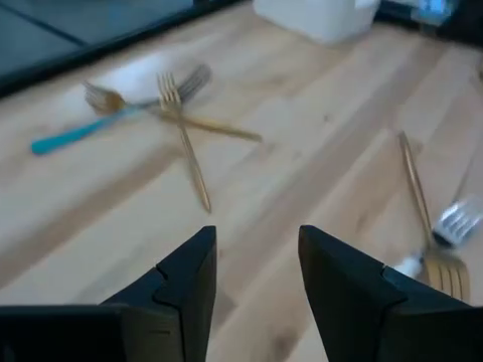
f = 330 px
To guide a person at the camera from the turquoise handle at x=42, y=146 to the utensil at x=170, y=97, do I say go left or right? right
If sunlight bounced off a mirror at the turquoise handle at x=42, y=146 and landed on the utensil at x=170, y=97, which way in the frame would the reflected light travel, left or right? right
